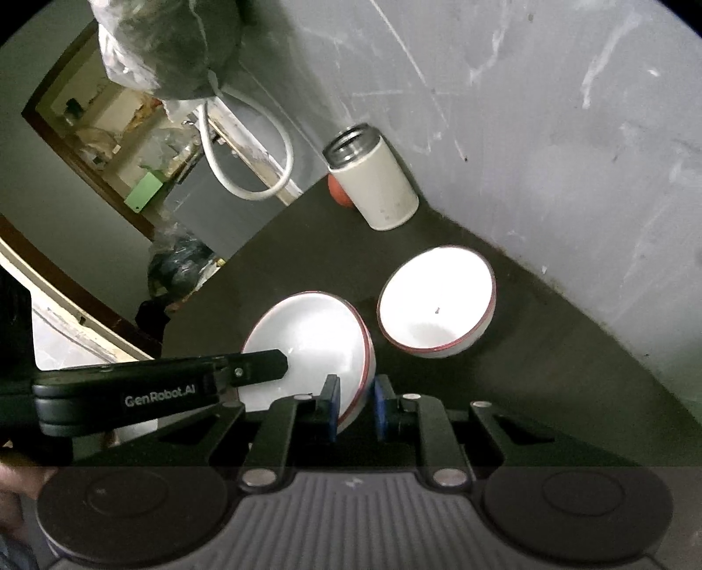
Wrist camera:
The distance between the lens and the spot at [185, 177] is 97.1cm.
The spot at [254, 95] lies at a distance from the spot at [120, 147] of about 156.6cm.
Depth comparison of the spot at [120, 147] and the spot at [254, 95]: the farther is the spot at [120, 147].
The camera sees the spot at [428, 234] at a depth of 31.2cm.
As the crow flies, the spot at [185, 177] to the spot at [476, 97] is 111.6cm.
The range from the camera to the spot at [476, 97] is 13.6cm.
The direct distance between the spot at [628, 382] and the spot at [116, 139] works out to 233.9cm.
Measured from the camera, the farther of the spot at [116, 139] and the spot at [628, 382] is the spot at [116, 139].
